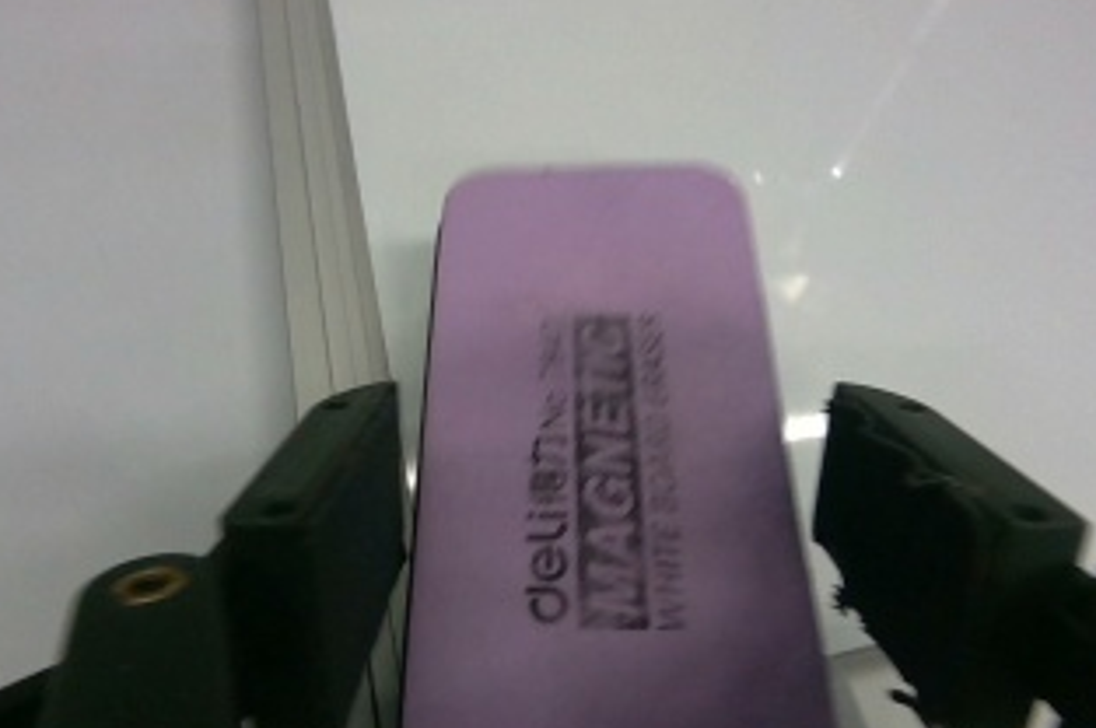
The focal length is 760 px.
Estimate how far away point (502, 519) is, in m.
0.088
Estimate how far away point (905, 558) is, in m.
0.077
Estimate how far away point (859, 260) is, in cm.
17.4
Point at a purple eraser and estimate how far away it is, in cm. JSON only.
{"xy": [618, 701], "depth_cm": 7.9}
